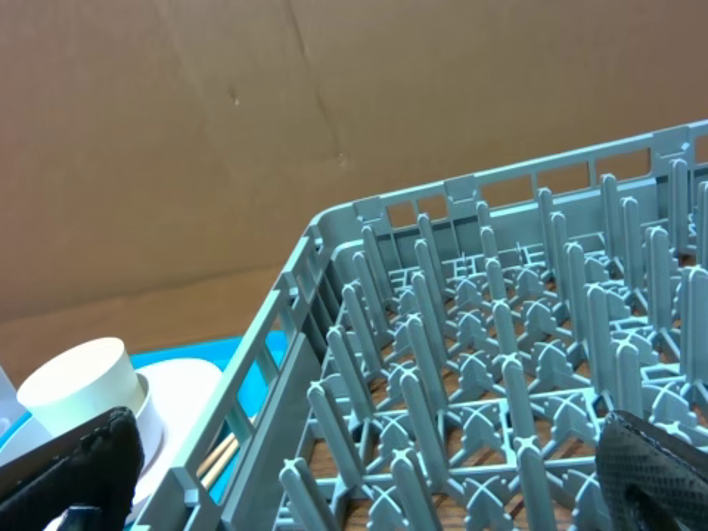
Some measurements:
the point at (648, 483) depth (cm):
7.8
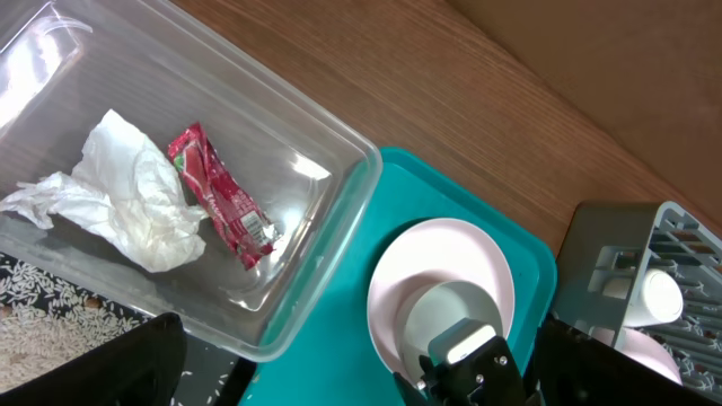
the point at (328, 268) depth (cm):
27.8
